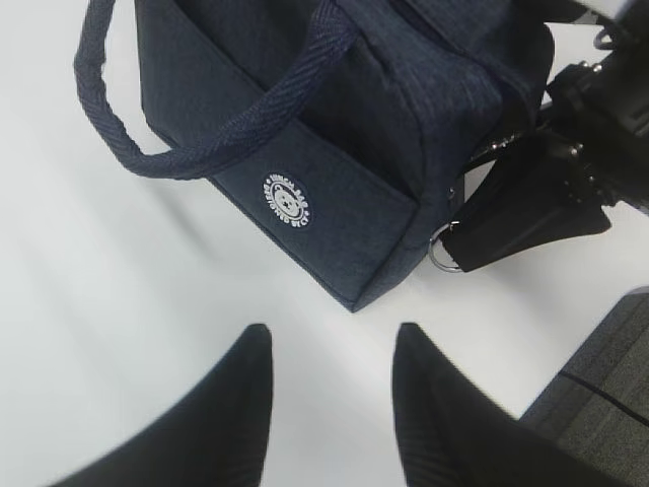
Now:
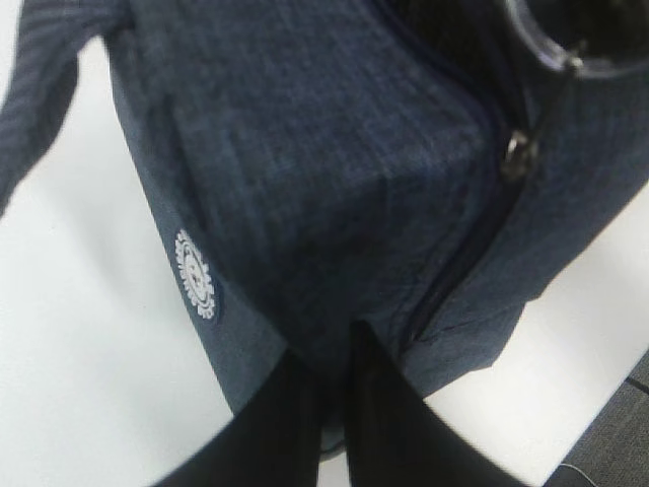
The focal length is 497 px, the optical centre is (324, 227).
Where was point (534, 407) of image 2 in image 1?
[497, 389]
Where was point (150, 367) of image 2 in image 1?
[198, 352]
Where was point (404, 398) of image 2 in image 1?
on the gripper
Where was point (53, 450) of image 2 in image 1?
[122, 415]
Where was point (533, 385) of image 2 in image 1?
[497, 372]
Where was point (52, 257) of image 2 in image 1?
[117, 264]
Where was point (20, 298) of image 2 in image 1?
[93, 296]
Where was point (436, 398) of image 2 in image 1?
hidden
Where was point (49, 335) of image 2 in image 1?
[117, 325]
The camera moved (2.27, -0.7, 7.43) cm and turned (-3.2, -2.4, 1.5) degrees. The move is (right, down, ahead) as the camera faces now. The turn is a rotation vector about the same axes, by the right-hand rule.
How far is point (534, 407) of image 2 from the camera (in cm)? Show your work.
Match in image 1: (497, 389)
Lens distortion: small
With the camera's turn undone = (497, 389) rotated by (3.2, 2.4, -1.5) degrees = (522, 356)
Parallax in y = 356 − 407 = -51 px
Pixels from centre = 356 − 227 = 129 px
Depth = (focal length × move down − pixels from centre × move ahead) ÷ parallax = (497 × (-0.7) − 129 × 7.43) ÷ (-51) = (-347.9 − 958.47) ÷ (-51) = -1306.37 ÷ (-51) = 25.6 cm
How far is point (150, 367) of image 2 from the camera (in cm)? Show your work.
Match in image 1: (198, 352)
Lens distortion: small
With the camera's turn undone = (198, 352) rotated by (3.2, 2.4, -1.5) degrees = (224, 325)
Parallax in x = 224 − 150 = 74 px
Pixels from centre = 224 − 324 = -100 px
Depth = (focal length × move right − pixels from centre × move ahead) ÷ parallax = (497 × 2.27 − (-100) × 7.43) ÷ 74 = (1128.19 − (-743)) ÷ 74 = 1871.19 ÷ 74 = 25.3 cm
